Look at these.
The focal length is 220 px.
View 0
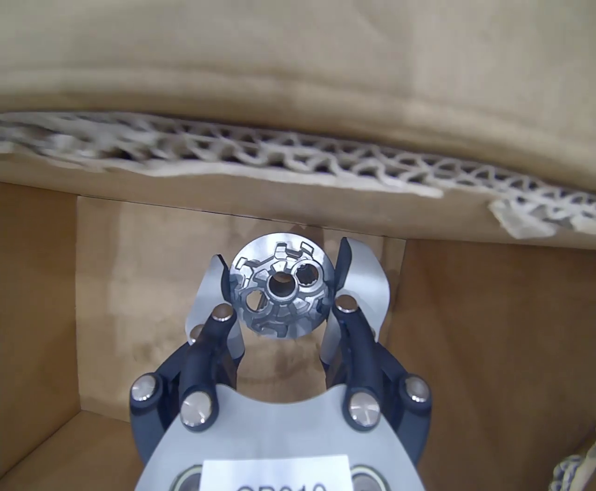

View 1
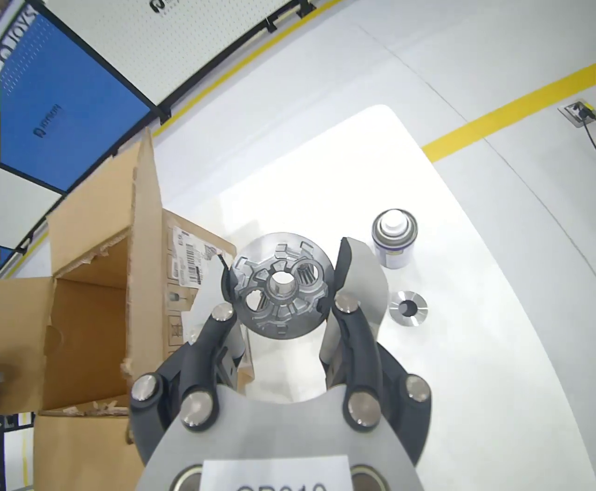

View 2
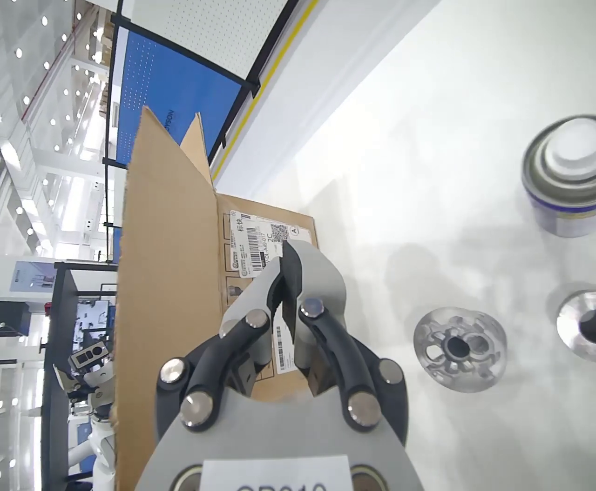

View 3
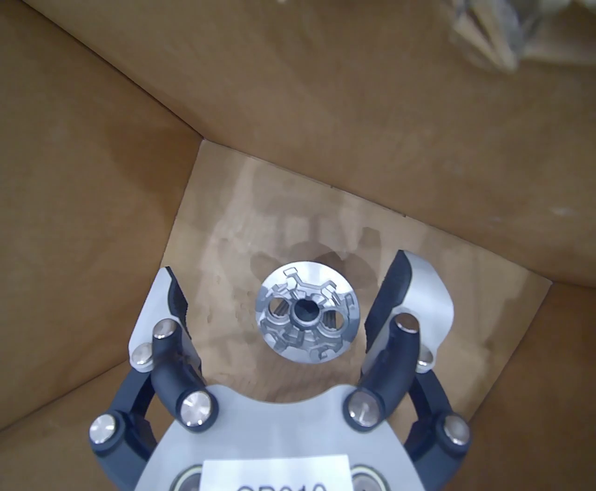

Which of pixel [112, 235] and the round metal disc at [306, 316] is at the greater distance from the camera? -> Pixel [112, 235]
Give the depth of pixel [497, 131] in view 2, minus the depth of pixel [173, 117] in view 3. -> 3.1 cm
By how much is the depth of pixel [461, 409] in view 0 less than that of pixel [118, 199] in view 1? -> 20.5 cm
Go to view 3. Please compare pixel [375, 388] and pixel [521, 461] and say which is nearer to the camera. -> Pixel [375, 388]
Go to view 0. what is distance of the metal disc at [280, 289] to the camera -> Roughly 11.2 cm
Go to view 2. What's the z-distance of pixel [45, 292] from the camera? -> Roughly 278.9 cm
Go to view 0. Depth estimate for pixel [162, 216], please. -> Roughly 18.4 cm
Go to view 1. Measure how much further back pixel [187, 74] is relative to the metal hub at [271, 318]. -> Roughly 167.5 cm
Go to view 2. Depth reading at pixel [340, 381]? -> Roughly 6.5 cm
